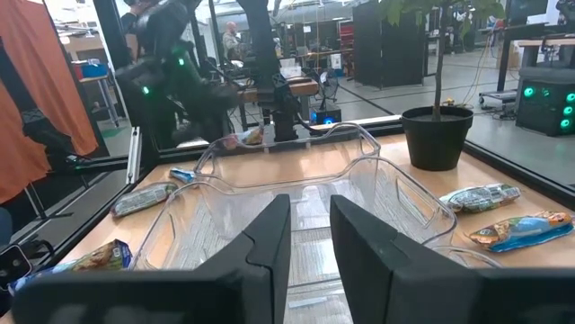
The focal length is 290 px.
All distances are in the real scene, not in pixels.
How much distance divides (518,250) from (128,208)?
0.580m

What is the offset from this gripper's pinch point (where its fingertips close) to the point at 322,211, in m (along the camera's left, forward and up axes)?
(-0.041, 0.320, -0.055)

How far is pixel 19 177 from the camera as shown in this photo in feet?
7.297

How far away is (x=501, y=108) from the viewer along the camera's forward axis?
3424mm

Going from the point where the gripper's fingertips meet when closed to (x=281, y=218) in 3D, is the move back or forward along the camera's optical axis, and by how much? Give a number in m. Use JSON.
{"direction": "back", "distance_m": 0.029}

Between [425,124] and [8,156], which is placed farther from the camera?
[8,156]

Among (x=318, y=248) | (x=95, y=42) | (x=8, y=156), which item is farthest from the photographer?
(x=95, y=42)

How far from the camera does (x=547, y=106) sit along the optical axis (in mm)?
2744

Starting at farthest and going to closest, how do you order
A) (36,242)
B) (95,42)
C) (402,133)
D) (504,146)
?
(95,42) > (504,146) > (402,133) > (36,242)

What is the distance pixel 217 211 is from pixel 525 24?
14.100 feet

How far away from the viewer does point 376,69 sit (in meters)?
4.897

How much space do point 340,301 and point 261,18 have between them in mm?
509

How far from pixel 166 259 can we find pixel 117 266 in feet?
0.192

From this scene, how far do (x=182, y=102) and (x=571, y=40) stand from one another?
3520mm

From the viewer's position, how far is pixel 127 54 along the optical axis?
0.669 meters

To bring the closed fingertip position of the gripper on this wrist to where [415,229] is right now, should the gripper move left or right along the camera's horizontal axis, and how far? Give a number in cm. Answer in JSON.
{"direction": "right", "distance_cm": 15.4}

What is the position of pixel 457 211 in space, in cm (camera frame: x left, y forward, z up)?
(-22.8, 38.3, -6.8)

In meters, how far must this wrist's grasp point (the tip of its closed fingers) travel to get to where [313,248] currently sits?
0.263

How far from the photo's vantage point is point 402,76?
196.78 inches

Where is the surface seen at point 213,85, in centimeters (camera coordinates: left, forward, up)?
(13.7, 53.3, 14.1)

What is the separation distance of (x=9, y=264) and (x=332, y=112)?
2517 mm

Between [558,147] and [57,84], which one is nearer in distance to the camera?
[558,147]

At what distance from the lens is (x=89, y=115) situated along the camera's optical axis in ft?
10.878

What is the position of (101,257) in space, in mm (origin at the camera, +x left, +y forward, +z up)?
(232, 357, -121)

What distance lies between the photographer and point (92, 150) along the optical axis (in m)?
3.254

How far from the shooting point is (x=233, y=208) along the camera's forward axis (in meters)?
0.475

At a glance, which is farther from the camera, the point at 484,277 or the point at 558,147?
the point at 558,147
